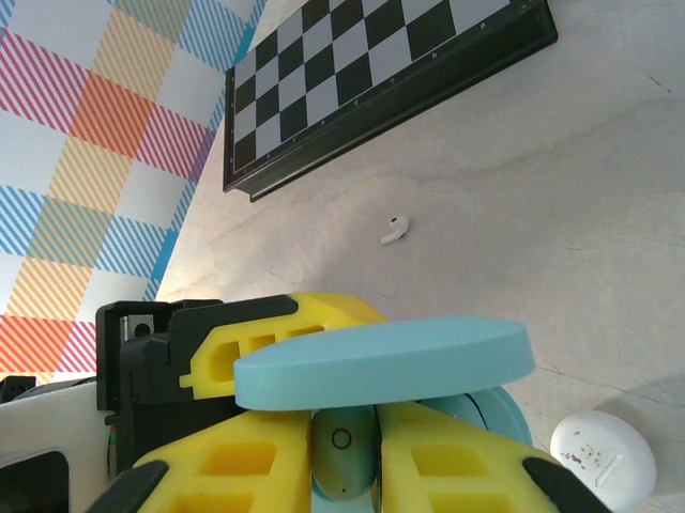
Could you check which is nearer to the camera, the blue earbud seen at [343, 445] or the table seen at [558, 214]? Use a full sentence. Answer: Measured from the camera, the closer of the blue earbud seen at [343, 445] and the table seen at [558, 214] is the blue earbud.
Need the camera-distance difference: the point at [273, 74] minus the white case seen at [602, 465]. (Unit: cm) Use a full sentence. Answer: Relative to the white case seen at [602, 465], the point at [273, 74] is further back by 25.1 cm.
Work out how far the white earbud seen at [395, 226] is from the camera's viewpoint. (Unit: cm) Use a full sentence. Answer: The white earbud seen at [395, 226] lies at roughly 35.7 cm from the camera.
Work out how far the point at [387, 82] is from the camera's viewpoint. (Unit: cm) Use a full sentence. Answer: The point at [387, 82] appears at a camera distance of 35.6 cm.
